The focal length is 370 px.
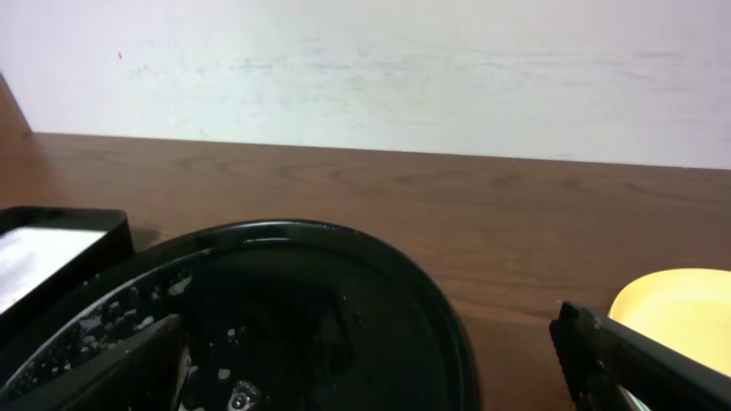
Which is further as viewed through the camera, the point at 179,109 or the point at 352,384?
the point at 179,109

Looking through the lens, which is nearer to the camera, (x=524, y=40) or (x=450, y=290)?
(x=450, y=290)

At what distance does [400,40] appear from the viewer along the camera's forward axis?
0.54 metres

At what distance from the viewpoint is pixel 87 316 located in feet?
1.07

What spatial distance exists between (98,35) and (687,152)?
0.98 metres

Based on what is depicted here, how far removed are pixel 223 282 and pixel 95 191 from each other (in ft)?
1.18

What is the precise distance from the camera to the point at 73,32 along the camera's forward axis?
2.287ft

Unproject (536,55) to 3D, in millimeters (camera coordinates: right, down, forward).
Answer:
(234, -200, 494)

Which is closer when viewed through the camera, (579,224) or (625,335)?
(625,335)

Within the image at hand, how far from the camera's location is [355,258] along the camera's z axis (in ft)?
1.20

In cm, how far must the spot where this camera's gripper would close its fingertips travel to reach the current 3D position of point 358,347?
20.2

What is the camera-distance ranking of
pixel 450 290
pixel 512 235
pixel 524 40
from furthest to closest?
pixel 524 40
pixel 512 235
pixel 450 290

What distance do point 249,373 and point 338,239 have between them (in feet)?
0.51

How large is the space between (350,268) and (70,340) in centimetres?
24.3

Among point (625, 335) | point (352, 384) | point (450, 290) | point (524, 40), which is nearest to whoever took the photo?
point (625, 335)

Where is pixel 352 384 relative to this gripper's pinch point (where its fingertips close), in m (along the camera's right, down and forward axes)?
(-0.007, 0.090, 0.162)

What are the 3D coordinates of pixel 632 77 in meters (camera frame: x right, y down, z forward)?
(0.349, -0.164, 0.474)

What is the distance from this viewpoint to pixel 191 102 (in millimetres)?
695

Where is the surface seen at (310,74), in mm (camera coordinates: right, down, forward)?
(-85, -210, 601)

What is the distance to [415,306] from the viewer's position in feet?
1.01

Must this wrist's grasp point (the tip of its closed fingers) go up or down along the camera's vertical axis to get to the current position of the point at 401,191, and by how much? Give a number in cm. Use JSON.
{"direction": "up", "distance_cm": 5.2}

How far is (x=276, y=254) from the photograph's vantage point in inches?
15.29

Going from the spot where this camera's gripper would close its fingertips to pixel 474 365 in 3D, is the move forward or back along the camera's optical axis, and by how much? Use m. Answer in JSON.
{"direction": "forward", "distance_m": 0.153}

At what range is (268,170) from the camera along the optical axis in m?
0.59

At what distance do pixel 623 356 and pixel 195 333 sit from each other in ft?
1.01

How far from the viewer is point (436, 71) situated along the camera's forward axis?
1.775ft

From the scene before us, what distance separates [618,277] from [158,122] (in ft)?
2.62
